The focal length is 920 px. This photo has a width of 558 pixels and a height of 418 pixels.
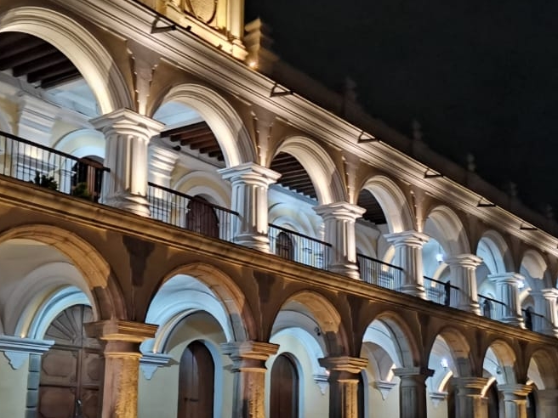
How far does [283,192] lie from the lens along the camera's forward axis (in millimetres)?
24640

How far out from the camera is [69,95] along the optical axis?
730 inches

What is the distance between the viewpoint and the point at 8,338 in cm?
1807

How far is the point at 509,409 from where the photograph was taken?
26.2 m

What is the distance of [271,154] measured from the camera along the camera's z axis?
18.9 m

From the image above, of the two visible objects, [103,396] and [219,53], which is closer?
[103,396]

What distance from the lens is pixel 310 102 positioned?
65.2 feet

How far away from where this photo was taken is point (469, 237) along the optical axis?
25353 millimetres

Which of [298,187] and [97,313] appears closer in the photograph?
[97,313]

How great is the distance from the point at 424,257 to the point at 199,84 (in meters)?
15.3

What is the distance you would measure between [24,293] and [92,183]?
2.52m

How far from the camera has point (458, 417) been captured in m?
24.1

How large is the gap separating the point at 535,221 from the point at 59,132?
1694 cm

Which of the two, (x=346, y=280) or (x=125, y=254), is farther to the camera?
(x=346, y=280)

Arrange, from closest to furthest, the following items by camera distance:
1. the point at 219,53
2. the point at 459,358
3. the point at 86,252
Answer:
1. the point at 86,252
2. the point at 219,53
3. the point at 459,358

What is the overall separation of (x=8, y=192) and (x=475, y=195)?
1572cm

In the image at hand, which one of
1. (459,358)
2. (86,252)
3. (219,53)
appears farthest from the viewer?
(459,358)

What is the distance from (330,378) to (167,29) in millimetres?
8358

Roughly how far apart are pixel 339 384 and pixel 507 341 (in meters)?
7.94

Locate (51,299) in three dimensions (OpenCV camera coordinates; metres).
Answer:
(-4.52, 1.80, 18.48)

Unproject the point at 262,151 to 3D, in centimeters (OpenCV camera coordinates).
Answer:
(-33, -115, 1850)

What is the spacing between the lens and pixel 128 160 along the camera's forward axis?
1538 cm

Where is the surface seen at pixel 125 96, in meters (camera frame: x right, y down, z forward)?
(-2.57, -1.89, 15.50)
